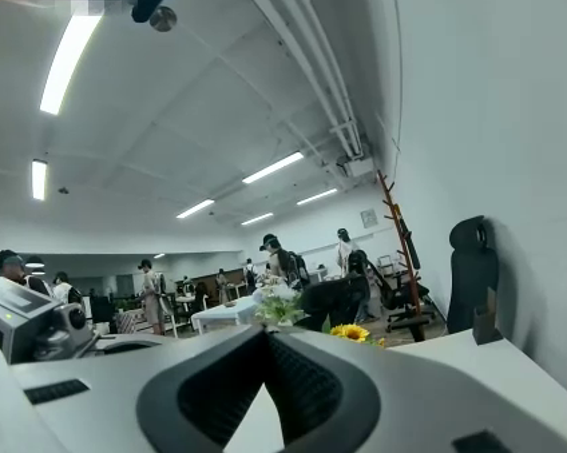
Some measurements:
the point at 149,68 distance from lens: 177 cm
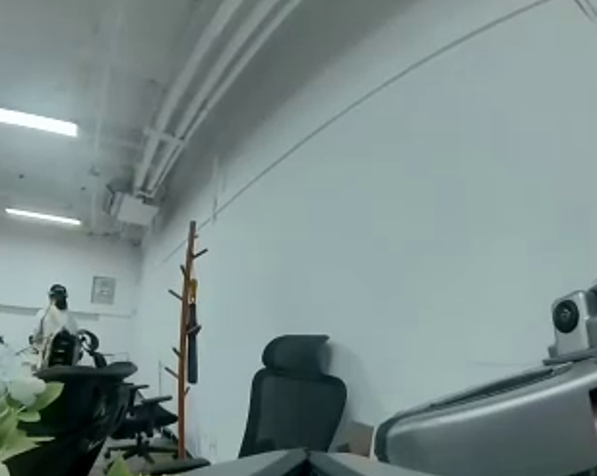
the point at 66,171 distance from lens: 372 cm
